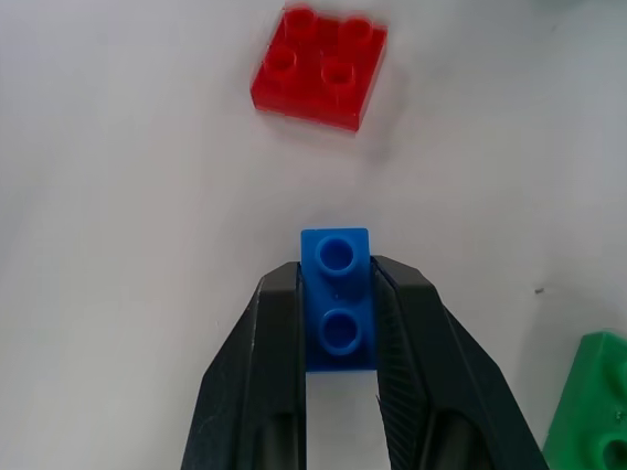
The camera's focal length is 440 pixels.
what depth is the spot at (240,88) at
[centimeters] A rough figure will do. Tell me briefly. The spot at (240,88) sits about 14 cm away.
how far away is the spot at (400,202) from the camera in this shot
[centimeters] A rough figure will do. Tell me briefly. It's roughly 12 cm from the lens.
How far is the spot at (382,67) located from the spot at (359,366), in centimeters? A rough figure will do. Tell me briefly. 10 cm or so.
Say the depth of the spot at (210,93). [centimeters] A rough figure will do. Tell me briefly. That's 14 cm.
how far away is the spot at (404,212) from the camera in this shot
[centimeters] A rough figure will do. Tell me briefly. Maybe 12 cm.
